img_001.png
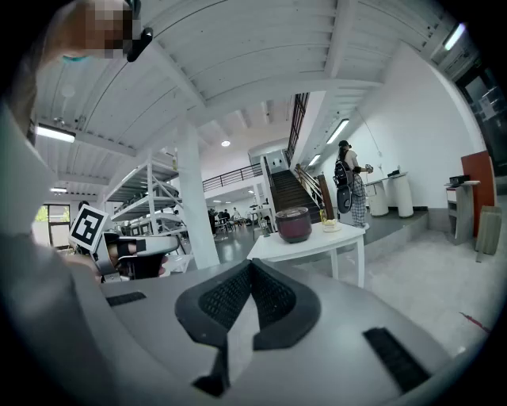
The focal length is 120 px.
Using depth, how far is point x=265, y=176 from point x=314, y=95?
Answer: around 2.26m
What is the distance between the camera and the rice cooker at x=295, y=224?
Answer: around 0.75m
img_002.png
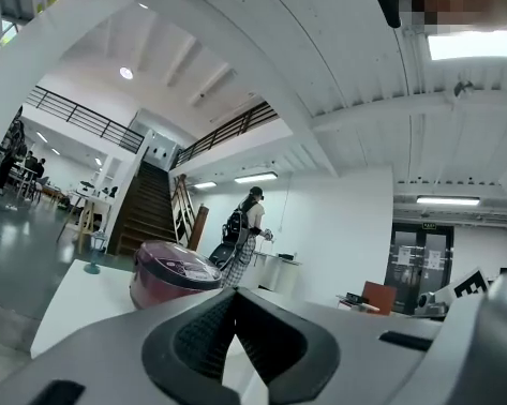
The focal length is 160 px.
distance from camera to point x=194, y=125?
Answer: around 7.08m
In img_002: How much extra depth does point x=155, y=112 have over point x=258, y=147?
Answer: around 3.17m
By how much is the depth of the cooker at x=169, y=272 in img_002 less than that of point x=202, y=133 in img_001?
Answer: 6.10m
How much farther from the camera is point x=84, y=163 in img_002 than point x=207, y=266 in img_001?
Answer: 3.18m
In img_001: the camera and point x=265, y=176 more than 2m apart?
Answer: yes
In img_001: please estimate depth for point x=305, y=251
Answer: around 0.67m
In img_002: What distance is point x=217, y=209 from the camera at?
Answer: around 5.05m
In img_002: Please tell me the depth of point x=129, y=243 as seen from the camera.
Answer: around 2.30m
